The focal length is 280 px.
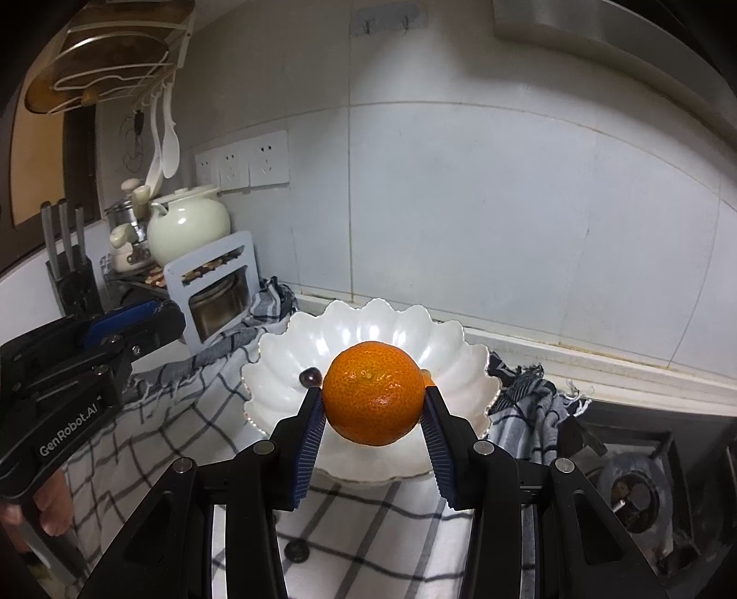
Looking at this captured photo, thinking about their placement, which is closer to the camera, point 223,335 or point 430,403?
point 430,403

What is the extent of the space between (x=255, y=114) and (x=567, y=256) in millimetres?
529

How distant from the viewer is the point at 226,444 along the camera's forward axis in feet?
0.90

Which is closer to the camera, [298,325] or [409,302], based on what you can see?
[298,325]

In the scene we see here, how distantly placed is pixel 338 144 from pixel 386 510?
1.476 feet

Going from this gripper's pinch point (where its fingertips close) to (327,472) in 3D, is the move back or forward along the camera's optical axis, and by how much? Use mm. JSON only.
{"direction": "forward", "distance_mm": 71}

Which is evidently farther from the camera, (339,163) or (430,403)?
(339,163)

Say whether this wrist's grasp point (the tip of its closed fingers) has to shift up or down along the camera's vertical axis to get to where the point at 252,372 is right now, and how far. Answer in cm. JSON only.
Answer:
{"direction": "down", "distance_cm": 2.7}

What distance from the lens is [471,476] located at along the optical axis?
2.71 inches

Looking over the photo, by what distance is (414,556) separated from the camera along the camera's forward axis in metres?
0.18

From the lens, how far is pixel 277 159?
1.279 feet

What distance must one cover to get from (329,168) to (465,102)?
0.22m

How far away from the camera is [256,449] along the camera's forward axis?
0.08 metres

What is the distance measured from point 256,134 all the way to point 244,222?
170 mm

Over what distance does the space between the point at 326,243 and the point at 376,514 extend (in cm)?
38.2

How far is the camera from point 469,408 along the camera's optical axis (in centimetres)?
29.2

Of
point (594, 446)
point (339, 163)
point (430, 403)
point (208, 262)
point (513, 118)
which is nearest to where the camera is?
point (430, 403)

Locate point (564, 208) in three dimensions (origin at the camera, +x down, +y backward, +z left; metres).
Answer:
(-0.137, -0.280, -0.241)

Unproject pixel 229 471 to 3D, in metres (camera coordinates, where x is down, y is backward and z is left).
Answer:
(0.043, -0.064, 0.040)

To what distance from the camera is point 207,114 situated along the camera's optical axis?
385mm

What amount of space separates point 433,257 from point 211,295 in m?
0.35

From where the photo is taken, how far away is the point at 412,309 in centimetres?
41.4

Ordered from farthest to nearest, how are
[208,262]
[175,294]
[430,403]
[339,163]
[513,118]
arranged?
1. [208,262]
2. [339,163]
3. [175,294]
4. [513,118]
5. [430,403]

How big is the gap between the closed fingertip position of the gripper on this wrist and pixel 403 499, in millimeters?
172

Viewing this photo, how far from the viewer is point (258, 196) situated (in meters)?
0.44

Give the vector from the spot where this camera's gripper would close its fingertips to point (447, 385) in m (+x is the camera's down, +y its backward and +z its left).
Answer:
(0.051, -0.218, -0.094)

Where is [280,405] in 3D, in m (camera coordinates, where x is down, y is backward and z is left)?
(0.103, -0.307, 0.107)
